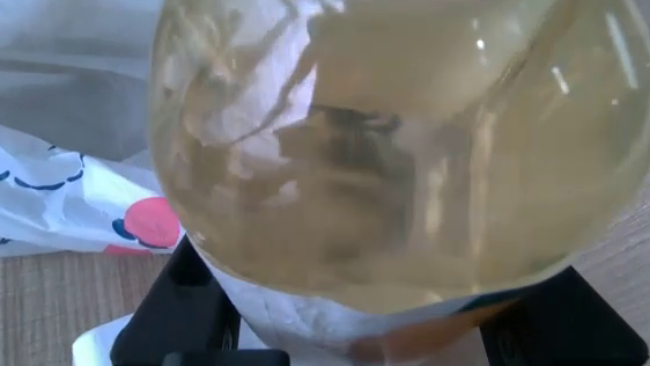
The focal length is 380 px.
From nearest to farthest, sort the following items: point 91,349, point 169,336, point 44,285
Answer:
point 169,336 < point 91,349 < point 44,285

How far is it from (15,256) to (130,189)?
3.18 inches

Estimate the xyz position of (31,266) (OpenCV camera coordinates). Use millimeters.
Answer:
(-151, 43, 188)

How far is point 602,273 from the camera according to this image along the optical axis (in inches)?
11.77

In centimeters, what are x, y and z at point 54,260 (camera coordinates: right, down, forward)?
(-14.3, 4.1, 19.4)

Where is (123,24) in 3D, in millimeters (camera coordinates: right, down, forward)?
(-152, -119, 280)

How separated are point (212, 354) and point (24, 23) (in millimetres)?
283

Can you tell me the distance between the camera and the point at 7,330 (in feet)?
0.555

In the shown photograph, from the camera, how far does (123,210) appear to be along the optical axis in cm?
16.5

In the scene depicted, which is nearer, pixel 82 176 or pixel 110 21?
pixel 82 176

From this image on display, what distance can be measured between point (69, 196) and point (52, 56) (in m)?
0.147

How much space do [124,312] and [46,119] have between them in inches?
5.33

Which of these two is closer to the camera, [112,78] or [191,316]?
[191,316]

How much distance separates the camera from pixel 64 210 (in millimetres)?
165

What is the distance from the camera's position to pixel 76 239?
16.4 cm

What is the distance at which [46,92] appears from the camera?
0.799 feet

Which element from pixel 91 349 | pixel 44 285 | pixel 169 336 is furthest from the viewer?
pixel 44 285

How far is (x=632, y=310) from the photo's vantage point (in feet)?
0.933

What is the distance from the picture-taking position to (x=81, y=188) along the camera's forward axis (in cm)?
16.8

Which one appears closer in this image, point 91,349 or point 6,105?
point 91,349

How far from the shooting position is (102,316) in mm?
188

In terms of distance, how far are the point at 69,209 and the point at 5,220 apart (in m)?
0.026

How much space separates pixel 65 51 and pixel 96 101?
0.143ft
